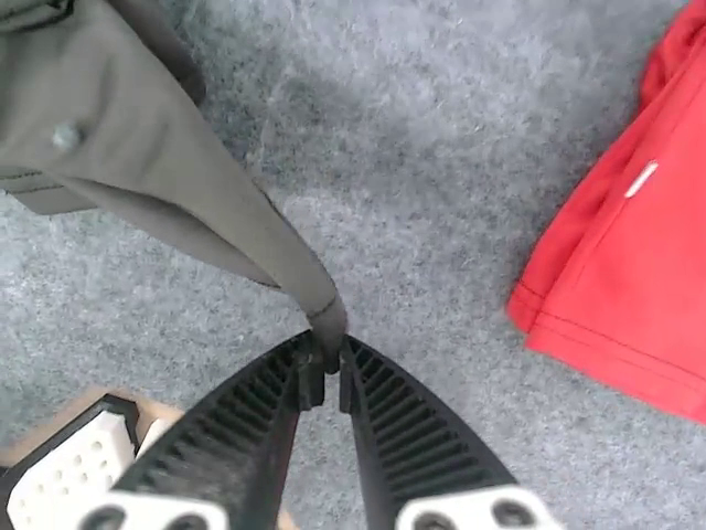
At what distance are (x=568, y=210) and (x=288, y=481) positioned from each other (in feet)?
0.597

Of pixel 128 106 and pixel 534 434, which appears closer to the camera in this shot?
pixel 128 106

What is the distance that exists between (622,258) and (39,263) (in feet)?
0.786

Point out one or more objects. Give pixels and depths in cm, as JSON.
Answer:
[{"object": "olive shirt", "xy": [134, 145], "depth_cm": 14.0}]

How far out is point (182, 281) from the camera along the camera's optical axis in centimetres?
21.3

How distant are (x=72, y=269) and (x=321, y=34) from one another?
5.50 inches

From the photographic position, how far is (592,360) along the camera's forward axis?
21.7cm

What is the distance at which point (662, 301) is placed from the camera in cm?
21.2

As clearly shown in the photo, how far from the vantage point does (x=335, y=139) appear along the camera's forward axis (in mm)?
207

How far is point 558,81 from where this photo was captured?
212 mm

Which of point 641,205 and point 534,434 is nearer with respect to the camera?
point 641,205

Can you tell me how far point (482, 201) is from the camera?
221mm

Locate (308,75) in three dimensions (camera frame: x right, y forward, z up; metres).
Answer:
(-0.022, 0.200, 0.076)

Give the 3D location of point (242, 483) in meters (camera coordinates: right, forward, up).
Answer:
(-0.020, 0.082, -0.036)

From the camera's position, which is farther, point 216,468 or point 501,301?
point 501,301

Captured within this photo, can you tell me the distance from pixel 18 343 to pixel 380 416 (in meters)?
0.186

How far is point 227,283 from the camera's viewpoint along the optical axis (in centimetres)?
21.6

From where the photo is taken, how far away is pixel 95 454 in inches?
8.32
